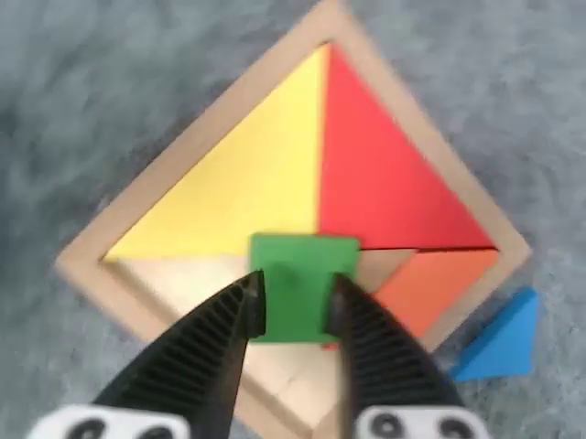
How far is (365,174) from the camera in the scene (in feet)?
0.465

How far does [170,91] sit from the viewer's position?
137 millimetres

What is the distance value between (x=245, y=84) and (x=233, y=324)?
7.5 centimetres

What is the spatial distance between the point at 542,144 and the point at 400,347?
0.383 feet

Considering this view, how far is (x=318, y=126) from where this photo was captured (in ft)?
0.451

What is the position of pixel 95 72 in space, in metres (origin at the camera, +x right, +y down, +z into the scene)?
(-0.066, -0.047, 0.132)

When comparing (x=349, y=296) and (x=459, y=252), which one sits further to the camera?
(x=459, y=252)

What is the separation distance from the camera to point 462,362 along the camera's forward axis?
16.5cm

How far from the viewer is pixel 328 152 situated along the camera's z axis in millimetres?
138

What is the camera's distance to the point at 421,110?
153 mm

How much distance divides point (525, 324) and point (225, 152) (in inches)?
5.22

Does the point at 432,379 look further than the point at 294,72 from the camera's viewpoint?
No

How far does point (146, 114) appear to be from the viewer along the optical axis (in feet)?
0.447

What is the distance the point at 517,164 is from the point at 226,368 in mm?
137

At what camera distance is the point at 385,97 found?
140 mm

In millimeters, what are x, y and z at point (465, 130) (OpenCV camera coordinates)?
(62, -34, 157)

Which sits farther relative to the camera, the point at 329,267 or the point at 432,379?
the point at 329,267
